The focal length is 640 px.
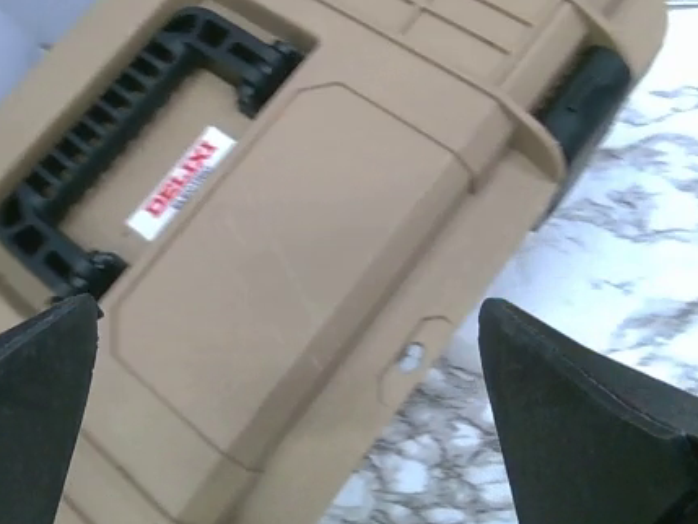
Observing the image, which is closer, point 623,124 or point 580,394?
point 580,394

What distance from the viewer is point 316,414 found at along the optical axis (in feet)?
0.840

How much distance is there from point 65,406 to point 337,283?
129mm

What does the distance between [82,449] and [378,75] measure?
187 millimetres

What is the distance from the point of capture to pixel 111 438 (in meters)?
0.233

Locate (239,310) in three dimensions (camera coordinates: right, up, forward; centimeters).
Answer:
(-4.2, -1.8, 24.3)

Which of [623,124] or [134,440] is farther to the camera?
[623,124]

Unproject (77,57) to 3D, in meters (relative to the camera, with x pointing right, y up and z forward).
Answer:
(-0.127, 0.096, 0.287)

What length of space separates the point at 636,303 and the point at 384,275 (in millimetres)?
262

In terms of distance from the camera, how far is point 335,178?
254 millimetres

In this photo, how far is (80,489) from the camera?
22.9 centimetres

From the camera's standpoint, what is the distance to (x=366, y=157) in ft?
0.839

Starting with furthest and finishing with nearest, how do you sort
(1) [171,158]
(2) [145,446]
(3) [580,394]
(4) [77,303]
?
(1) [171,158] > (2) [145,446] > (4) [77,303] > (3) [580,394]

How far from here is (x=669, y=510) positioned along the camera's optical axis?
73 mm

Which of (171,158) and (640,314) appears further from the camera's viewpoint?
(640,314)

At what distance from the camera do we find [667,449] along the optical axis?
7.3cm

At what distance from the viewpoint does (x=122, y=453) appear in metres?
0.231

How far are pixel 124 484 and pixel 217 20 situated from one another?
198 millimetres

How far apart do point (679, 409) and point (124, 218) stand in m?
0.237

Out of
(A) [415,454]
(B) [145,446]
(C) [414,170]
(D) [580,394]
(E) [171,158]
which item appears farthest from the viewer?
(A) [415,454]

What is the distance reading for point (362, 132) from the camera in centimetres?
25.9

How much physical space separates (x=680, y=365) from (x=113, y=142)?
37.2 centimetres

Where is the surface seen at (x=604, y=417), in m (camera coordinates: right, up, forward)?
(0.034, -0.021, 0.088)
